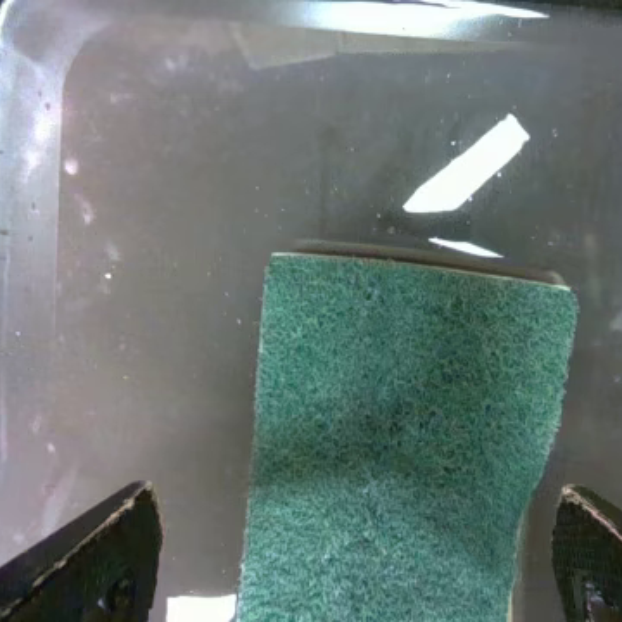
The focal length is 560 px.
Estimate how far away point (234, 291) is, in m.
0.131
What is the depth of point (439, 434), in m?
0.100
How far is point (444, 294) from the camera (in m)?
0.098
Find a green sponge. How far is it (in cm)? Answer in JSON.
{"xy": [415, 353], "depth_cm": 9.9}
